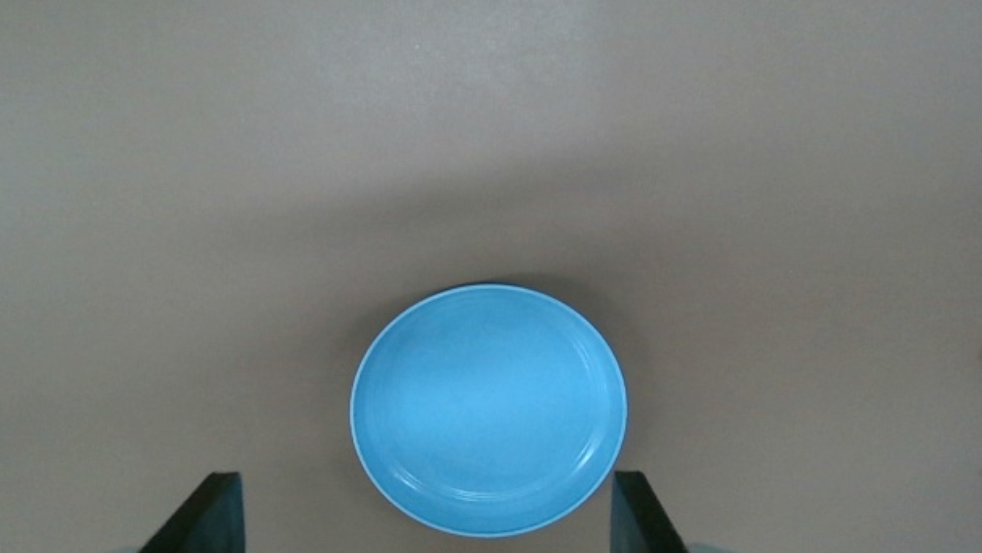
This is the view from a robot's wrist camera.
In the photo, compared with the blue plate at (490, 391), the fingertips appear lower.
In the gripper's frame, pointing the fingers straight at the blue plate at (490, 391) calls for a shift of 0.026 m to the right and 0.071 m down.
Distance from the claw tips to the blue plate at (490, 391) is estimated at 0.309 m.
